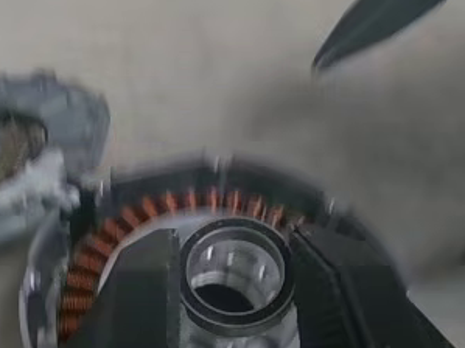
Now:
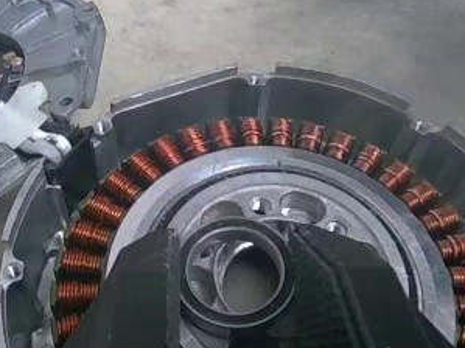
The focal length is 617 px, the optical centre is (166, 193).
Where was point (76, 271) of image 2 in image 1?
[76, 290]
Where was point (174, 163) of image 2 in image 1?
[153, 214]
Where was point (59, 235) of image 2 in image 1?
[63, 266]
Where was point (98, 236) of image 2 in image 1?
[92, 267]
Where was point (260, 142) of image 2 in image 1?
[218, 204]
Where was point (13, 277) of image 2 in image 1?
[32, 289]
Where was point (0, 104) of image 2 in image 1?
[28, 163]
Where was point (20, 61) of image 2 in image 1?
[44, 132]
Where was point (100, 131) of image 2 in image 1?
[101, 189]
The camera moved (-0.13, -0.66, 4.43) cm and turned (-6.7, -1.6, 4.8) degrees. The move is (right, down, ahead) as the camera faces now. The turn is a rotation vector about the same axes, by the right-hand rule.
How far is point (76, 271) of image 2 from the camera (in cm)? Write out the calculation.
Match in image 1: (76, 290)
Lens distortion: small
Corrected for the turn = (76, 290) rotated by (6.7, 1.6, -4.8) degrees = (100, 223)
Parallax in y = 223 - 271 = -48 px
Pixels from centre = 223 - 193 = 30 px
Depth = (focal length × move down - pixels from centre × move ahead) / parallax = (617 × (-0.66) - 30 × 4.43) / (-48) = (-407.22 - 132.9) / (-48) = -540.12 / (-48) = 11.3 cm
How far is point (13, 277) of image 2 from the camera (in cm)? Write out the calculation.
Match in image 1: (32, 289)
Lens distortion: small
Corrected for the turn = (32, 289) rotated by (6.7, 1.6, -4.8) degrees = (57, 226)
Parallax in y = 226 - 277 = -51 px
Pixels from centre = 226 - 193 = 33 px
Depth = (focal length × move down - pixels from centre × move ahead) / parallax = (617 × (-0.66) - 33 × 4.43) / (-51) = (-407.22 - 146.19) / (-51) = -553.41 / (-51) = 10.9 cm
